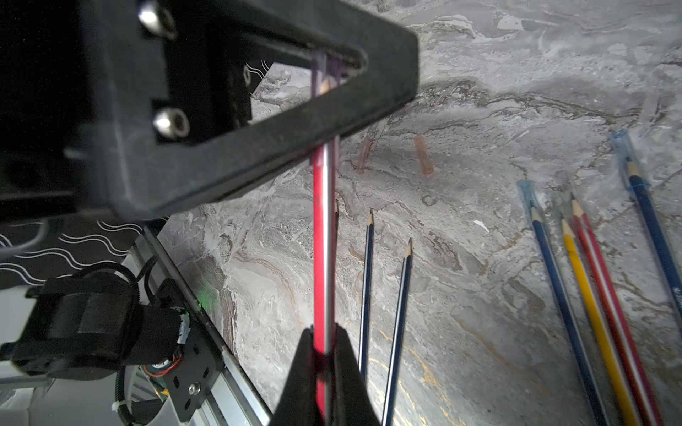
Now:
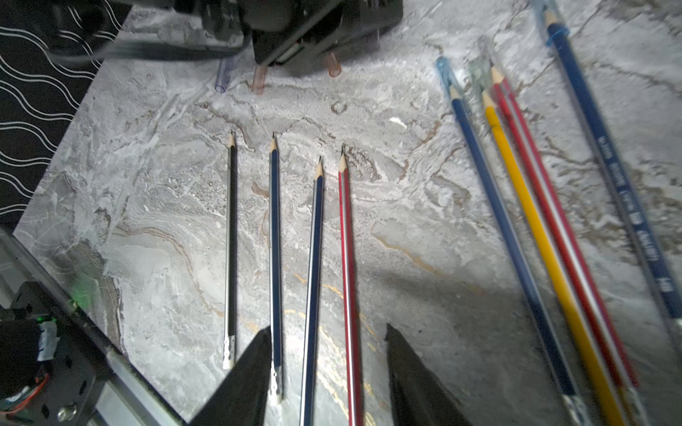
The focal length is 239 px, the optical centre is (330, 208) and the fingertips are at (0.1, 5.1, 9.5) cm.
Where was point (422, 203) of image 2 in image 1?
[499, 301]
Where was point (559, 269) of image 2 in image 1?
[626, 394]
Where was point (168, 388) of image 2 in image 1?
[268, 393]
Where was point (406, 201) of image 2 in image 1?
[484, 295]
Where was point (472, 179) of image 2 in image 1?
[546, 291]
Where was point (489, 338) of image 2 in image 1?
out of view
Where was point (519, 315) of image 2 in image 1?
[584, 424]
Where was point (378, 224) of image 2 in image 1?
[457, 308]
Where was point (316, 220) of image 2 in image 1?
[403, 291]
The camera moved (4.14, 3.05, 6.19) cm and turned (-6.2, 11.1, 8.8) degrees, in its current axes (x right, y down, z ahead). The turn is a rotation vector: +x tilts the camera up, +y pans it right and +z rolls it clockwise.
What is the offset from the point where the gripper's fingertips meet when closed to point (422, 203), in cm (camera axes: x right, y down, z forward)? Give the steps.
Match in image 1: (499, 301)
Lens distortion: small, but non-square pixels can throw off triangulation
Estimated depth ≈ 15.1 cm
Right of the camera = (x - centre x) × depth / focal length = (422 - 330) × 15.1 / 239 = 5.8 cm
Down from the camera = (y - centre y) × depth / focal length = (203 - 208) × 15.1 / 239 = -0.3 cm
Offset = (right, down, depth) - fingertips = (5.8, -0.3, 15.1) - (0.1, 5.1, 9.5) = (5.7, -5.4, 5.6) cm
Between the fingers? no
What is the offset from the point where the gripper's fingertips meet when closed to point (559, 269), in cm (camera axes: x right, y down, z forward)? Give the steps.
Match in image 1: (626, 394)
Lens distortion: small, but non-square pixels can throw off triangulation
Estimated depth ≈ 11.4 cm
Right of the camera ≈ 11.0 cm
Down from the camera ≈ 2.7 cm
Offset = (right, down, depth) - fingertips = (11.0, 2.7, 11.4) - (0.1, 5.1, 9.5) = (10.9, -2.4, 1.9) cm
Between the fingers? no
